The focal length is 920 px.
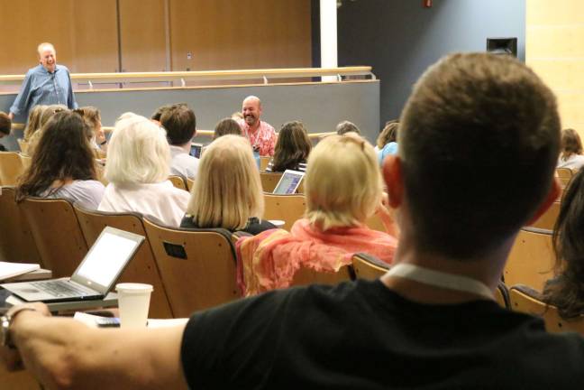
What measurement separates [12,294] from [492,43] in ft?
42.3

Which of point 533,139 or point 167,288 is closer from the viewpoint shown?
point 533,139

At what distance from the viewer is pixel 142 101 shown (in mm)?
11156

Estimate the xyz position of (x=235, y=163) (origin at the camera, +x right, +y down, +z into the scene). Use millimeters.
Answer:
(-225, -124, 3676)

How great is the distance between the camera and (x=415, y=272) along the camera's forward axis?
107 centimetres

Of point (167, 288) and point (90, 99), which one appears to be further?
point (90, 99)

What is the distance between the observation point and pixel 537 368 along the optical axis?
1.00 m

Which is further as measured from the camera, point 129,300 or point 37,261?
point 37,261

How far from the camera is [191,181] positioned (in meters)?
6.00

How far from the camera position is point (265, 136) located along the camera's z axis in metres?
9.55

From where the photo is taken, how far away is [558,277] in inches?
97.1

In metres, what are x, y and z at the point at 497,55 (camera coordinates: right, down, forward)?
(0.25, -0.17, 1.11)

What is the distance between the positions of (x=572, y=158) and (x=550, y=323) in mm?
5883

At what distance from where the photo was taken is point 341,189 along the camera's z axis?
3156 mm

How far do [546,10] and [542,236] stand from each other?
36.9ft

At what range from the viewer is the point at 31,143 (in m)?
6.07

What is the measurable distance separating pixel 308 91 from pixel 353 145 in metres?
9.86

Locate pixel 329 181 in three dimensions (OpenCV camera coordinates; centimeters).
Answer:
(13, -5, 315)

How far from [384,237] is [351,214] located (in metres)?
0.18

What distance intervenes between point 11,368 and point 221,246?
212cm

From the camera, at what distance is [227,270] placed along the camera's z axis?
3473 millimetres

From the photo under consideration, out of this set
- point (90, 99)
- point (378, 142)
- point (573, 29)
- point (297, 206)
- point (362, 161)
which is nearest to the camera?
point (362, 161)

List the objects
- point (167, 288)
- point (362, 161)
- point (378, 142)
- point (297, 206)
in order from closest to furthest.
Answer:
point (362, 161)
point (167, 288)
point (297, 206)
point (378, 142)
